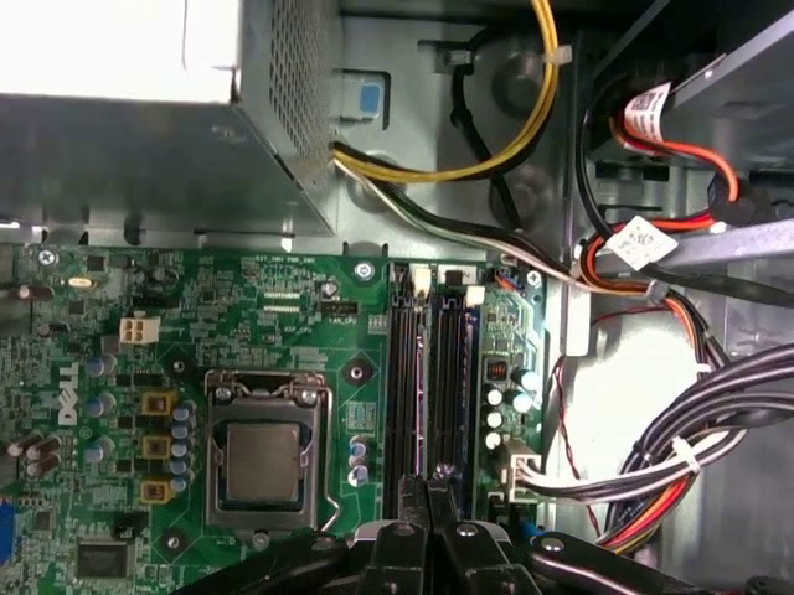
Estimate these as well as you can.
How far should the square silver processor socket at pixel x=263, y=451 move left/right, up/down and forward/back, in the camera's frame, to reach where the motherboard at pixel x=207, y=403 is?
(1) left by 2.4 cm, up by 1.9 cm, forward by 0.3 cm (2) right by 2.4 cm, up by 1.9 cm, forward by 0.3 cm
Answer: 1
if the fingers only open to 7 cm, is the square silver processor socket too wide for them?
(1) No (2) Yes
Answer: 1
